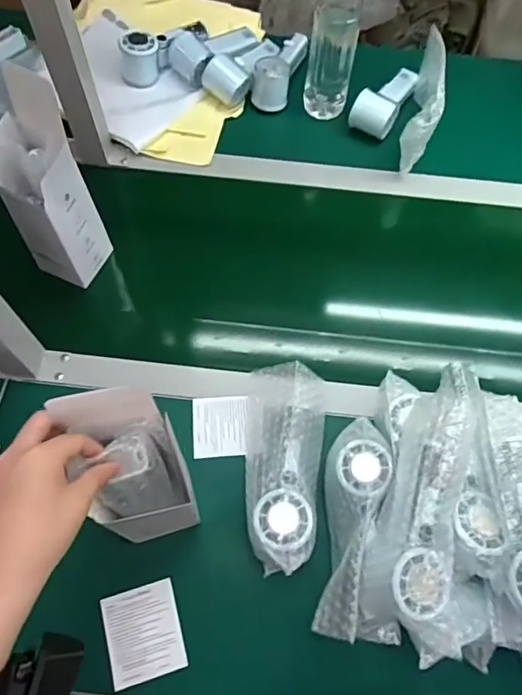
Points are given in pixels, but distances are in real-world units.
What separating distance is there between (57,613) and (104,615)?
4.5 centimetres

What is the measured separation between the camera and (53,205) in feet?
1.741

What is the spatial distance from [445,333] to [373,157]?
0.473 metres

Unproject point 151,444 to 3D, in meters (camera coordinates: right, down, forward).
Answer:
(-0.088, 0.078, 0.407)

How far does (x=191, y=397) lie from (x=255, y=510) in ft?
0.539

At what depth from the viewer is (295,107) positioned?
2.645ft

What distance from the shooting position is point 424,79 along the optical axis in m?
0.788

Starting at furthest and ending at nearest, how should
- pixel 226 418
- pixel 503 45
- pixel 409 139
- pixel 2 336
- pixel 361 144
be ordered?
pixel 503 45 > pixel 361 144 > pixel 409 139 > pixel 226 418 > pixel 2 336

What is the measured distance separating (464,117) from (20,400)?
0.955m

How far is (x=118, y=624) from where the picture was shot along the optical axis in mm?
495

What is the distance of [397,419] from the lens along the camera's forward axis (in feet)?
1.731

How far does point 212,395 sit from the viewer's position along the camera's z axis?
58.9 centimetres

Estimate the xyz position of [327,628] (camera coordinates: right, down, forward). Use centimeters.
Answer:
(6.0, 25.2, 45.3)

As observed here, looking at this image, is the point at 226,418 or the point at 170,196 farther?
the point at 170,196

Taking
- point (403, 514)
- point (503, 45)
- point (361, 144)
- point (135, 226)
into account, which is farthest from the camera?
point (503, 45)

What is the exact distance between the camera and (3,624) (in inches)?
11.50

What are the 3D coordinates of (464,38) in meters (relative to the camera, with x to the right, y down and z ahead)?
(0.602, -0.913, 1.490)

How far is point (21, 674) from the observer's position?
0.304 metres

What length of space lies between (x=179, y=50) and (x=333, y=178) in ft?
1.011

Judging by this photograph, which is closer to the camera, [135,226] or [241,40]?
[241,40]

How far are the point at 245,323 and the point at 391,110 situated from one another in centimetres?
62.0

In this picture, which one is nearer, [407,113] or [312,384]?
[312,384]

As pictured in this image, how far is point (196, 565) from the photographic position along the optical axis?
52.7cm
